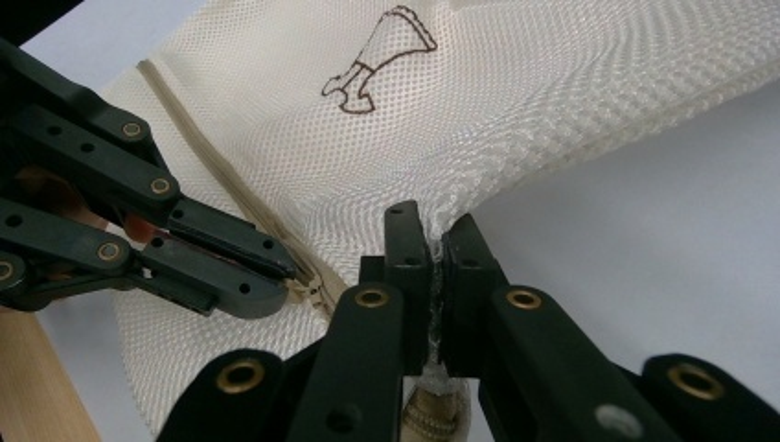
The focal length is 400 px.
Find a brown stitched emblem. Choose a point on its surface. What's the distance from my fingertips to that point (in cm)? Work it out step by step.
Where the fingertips would meet: pixel (421, 244), depth ≈ 11.2 cm
Brown stitched emblem: pixel (401, 39), depth ≈ 23.7 cm
Ahead = object depth - fingertip depth = 23.7 - 11.2 = 12.5 cm
Right of the fingertips ≈ -0.1 cm
Down from the fingertips ≈ -11.4 cm
Distance = √(ahead² + right² + down²) = √(12.5² + (-0.1)² + (-11.4)²) = 16.9 cm
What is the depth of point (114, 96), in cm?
31.2
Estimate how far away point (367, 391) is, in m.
0.052
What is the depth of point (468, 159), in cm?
12.4
